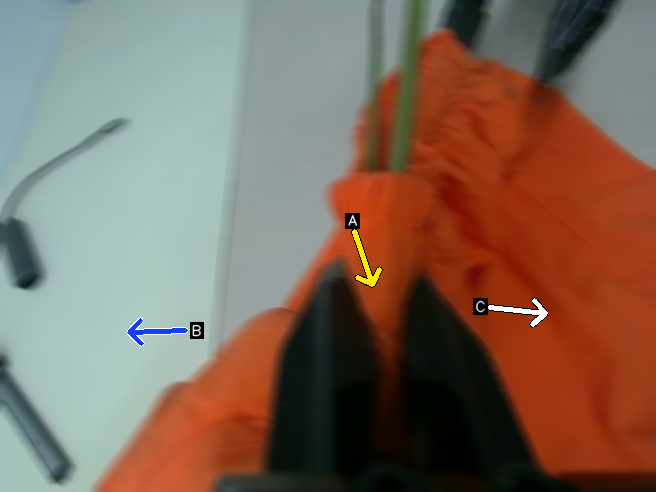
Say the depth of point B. roughly 34.2 cm
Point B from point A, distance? roughly 33.1 cm
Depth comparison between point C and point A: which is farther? point C
